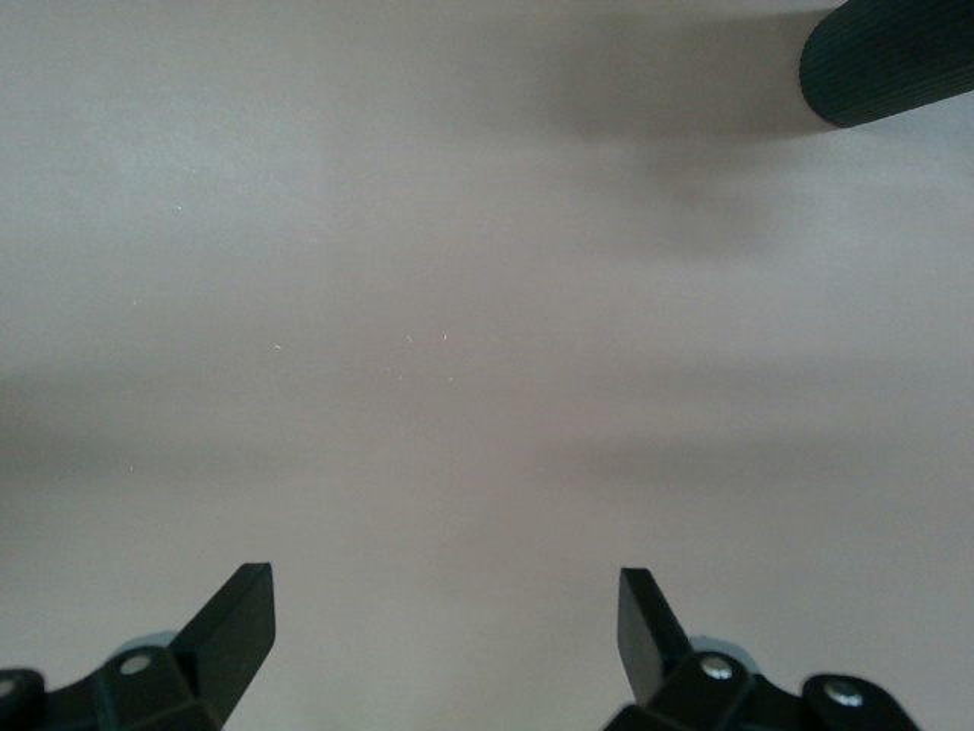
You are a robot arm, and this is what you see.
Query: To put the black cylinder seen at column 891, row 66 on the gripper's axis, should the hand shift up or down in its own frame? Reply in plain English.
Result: For pointing at the black cylinder seen at column 891, row 66, the required vertical shift in the tool frame is up.
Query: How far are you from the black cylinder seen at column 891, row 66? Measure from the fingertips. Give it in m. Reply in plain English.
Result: From the end effector fingertips to the black cylinder seen at column 891, row 66 it is 0.432 m.
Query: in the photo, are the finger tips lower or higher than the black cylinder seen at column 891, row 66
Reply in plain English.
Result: In the photo, the finger tips appear lower than the black cylinder seen at column 891, row 66.
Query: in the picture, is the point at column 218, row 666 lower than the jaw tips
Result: Yes.
